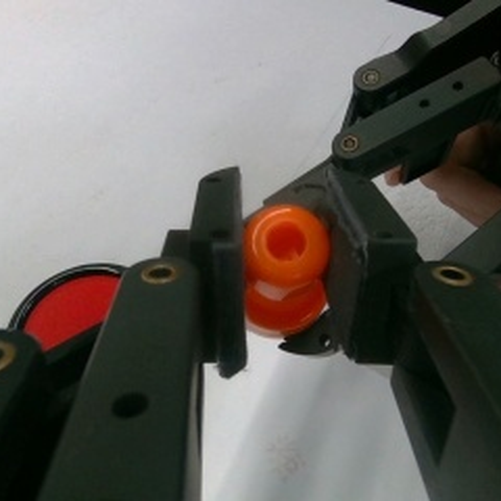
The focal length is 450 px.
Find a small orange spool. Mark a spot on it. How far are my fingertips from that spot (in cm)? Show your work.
Where the fingertips would meet: pixel (270, 231), depth ≈ 10.8 cm
Small orange spool: pixel (284, 234), depth ≈ 10.5 cm
Forward = object depth - fingertip depth = 10.5 - 10.8 = -0.3 cm
Right of the fingertips ≈ 0.3 cm
Down from the fingertips ≈ 0.1 cm
Straight-line distance = √(forward² + right² + down²) = √((-0.3)² + 0.3² + 0.1²) = 0.4 cm
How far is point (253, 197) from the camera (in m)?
0.258
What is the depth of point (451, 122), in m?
0.130
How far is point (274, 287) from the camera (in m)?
0.106
